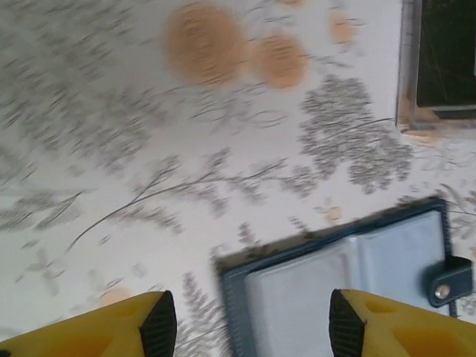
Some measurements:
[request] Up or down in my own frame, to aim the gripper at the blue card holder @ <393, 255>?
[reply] Down
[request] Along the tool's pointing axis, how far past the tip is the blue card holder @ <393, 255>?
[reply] 108mm
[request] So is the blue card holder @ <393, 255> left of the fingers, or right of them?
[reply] Right
